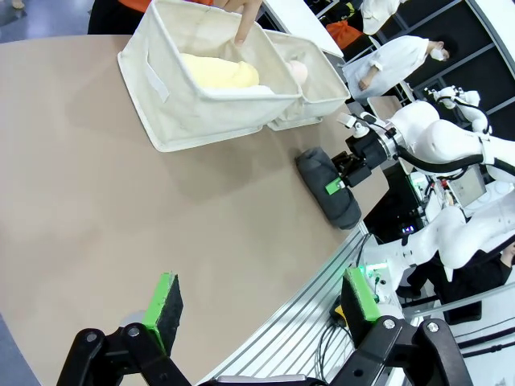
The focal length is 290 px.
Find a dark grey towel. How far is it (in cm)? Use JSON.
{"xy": [317, 169], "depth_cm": 65.1}
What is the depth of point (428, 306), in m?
2.28
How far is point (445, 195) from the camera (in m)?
2.46
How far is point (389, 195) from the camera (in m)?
2.12
